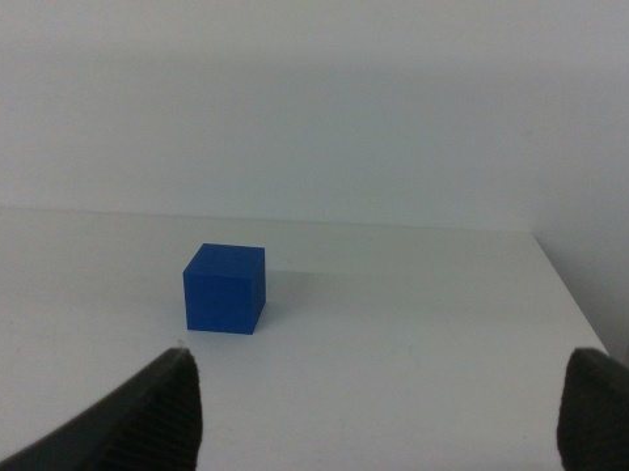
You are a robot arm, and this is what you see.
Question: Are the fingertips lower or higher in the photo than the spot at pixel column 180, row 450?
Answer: Higher

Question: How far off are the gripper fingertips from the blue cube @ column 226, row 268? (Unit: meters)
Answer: Around 0.337 m

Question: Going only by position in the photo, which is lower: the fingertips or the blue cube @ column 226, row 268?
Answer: The fingertips

